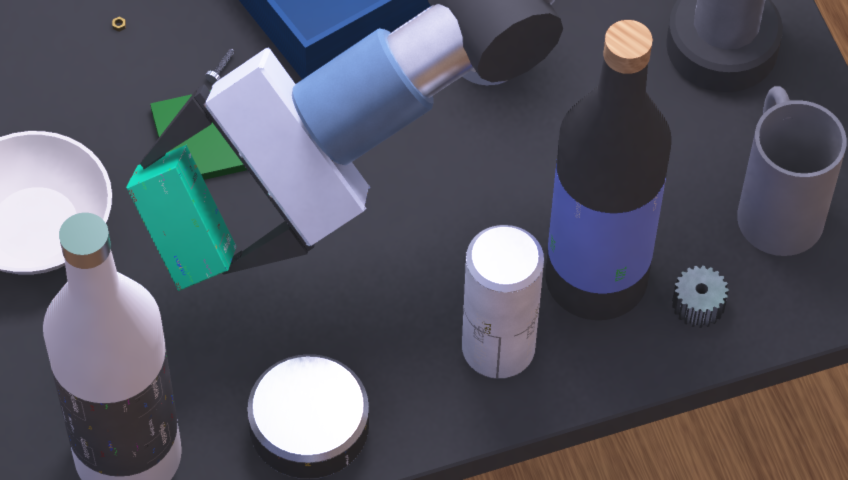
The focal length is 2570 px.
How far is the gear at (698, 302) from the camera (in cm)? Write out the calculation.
Real size ≈ 4.2 cm
Opposite edges: (694, 325), (705, 268)
Apparent size = √((705 - 694)² + (325 - 268)²) = 58 px
Distance = focal length · real size / apparent size = 2570 · 4.2 / 58 = 186.1 cm
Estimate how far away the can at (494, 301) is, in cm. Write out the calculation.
Real size ≈ 5.2 cm
Opposite edges: (464, 299), (539, 304)
Apparent size = √((539 - 464)² + (304 - 299)²) = 75 px
Distance = focal length · real size / apparent size = 2570 · 5.2 / 75 = 178.2 cm
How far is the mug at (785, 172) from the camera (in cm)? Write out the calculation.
Real size ≈ 6.3 cm
Opposite edges: (748, 162), (834, 186)
Apparent size = √((834 - 748)² + (186 - 162)²) = 89 px
Distance = focal length · real size / apparent size = 2570 · 6.3 / 89 = 181.9 cm
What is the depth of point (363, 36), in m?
1.972
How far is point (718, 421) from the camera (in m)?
2.740
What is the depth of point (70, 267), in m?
1.570
